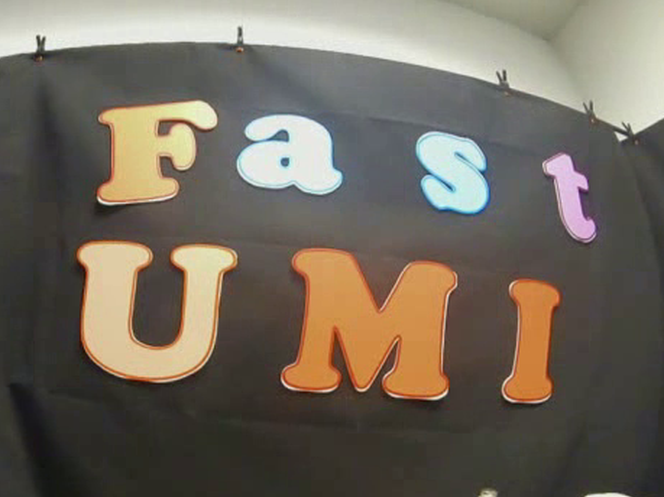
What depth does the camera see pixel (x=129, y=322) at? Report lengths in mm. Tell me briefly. The estimated depth of pixel (x=129, y=322) from the camera is 818 millimeters.
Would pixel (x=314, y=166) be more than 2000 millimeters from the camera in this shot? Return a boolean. false
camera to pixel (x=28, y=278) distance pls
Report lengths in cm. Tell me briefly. Seen from the camera, pixel (x=28, y=278) lies at a depth of 81 centimeters.
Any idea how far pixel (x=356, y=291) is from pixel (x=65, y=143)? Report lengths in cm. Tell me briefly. The straight-line distance between pixel (x=356, y=291) and pixel (x=65, y=143) is 73 centimeters.
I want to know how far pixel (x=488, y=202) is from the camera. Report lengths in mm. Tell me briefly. The camera is separated from pixel (x=488, y=202) by 1122 millimeters.
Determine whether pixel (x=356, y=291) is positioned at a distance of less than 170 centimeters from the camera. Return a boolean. true
